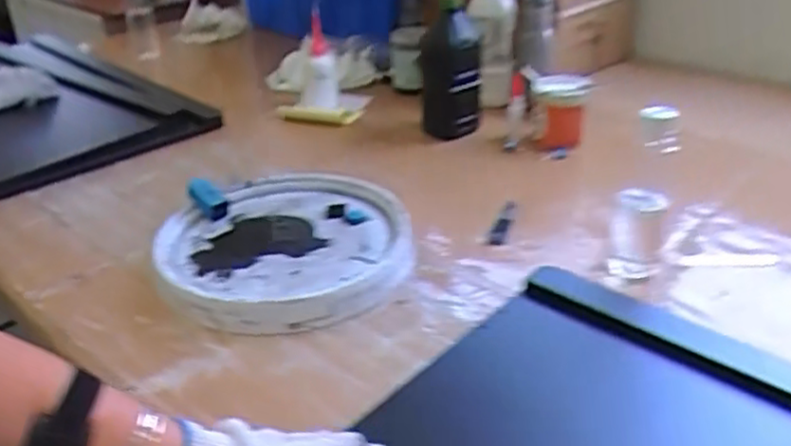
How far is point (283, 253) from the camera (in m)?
0.83
